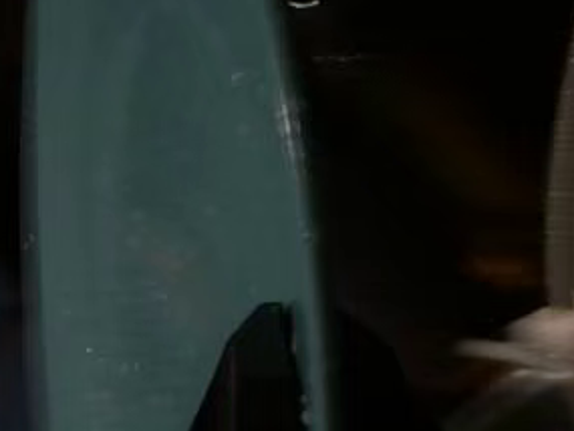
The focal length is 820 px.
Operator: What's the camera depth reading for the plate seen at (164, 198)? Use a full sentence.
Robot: From where the picture was taken, the plate seen at (164, 198) is about 0.157 m away.
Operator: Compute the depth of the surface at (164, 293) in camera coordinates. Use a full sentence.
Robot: Relative to the camera, the surface at (164, 293) sits at a depth of 0.163 m.
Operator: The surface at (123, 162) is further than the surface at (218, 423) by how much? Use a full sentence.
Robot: How much farther the surface at (123, 162) is than the surface at (218, 423) from the camera: 0.095 m.
